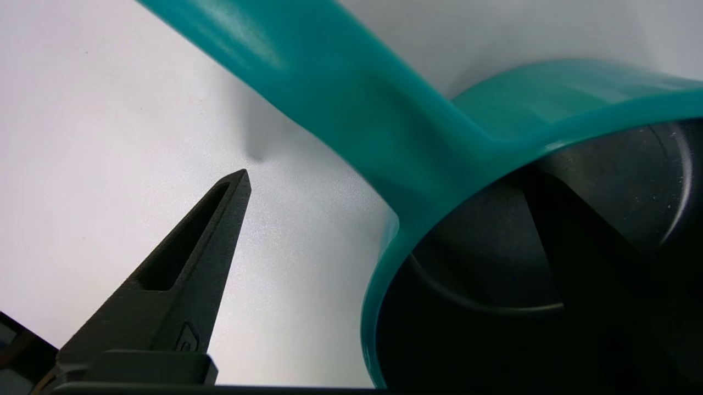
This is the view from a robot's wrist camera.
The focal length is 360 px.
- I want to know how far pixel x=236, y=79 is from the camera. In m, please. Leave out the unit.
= 0.12
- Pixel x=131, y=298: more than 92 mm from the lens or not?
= Nope.
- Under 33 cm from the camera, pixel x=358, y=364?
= Yep.
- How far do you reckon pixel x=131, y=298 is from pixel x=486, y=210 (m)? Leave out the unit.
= 0.11
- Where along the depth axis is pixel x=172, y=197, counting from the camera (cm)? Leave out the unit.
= 15
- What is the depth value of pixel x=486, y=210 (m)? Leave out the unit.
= 0.13
